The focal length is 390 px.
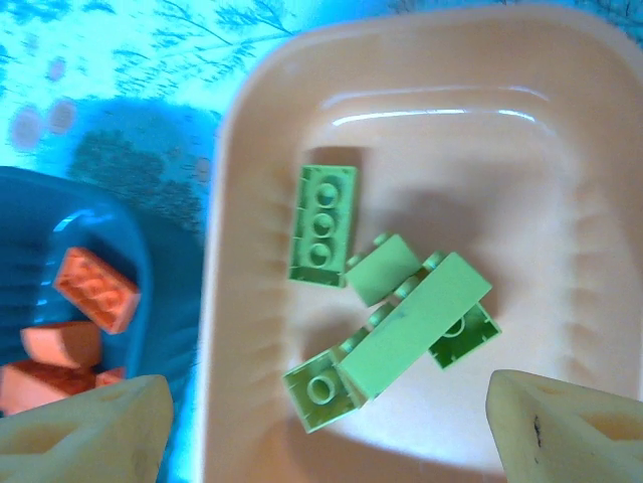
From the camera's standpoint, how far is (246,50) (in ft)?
0.808

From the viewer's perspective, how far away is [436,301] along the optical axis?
0.475 feet

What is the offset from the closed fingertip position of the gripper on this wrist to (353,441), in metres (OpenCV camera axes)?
(0.014, 0.072, 0.117)

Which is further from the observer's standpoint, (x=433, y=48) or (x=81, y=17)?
(x=81, y=17)

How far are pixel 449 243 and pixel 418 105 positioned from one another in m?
0.070

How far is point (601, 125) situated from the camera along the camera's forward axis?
5.95 inches

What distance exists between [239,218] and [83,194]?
0.087 metres

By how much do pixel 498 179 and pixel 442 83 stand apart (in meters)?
0.054

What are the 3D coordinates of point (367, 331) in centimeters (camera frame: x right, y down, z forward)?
(1.7, 3.6, 15.9)

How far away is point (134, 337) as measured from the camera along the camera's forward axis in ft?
0.607

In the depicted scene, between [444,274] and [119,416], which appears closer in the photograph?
[119,416]

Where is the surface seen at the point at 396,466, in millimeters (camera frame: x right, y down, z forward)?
(37, 117, 202)

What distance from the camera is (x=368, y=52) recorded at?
0.533 ft

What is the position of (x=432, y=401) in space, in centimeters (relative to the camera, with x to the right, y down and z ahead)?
(5.5, 8.1, 19.7)

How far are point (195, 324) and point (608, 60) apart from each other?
234 mm

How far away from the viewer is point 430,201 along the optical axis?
20.0 centimetres

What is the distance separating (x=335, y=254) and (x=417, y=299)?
0.069 m

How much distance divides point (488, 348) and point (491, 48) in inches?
5.23

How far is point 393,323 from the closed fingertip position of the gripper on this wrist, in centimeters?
6.2

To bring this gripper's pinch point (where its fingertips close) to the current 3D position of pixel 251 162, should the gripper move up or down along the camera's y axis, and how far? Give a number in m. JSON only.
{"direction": "up", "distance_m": 0.073}

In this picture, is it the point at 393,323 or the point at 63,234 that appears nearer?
the point at 393,323

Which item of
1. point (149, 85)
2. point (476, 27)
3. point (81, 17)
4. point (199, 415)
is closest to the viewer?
point (476, 27)

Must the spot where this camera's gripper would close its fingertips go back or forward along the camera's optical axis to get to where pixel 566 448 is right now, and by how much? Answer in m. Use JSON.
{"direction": "back", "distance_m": 0.028}

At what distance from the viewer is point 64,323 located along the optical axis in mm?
259

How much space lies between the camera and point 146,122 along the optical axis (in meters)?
0.272

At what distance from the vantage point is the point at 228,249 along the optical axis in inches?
7.00

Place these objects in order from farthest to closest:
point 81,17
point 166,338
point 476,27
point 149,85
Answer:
point 81,17, point 149,85, point 166,338, point 476,27
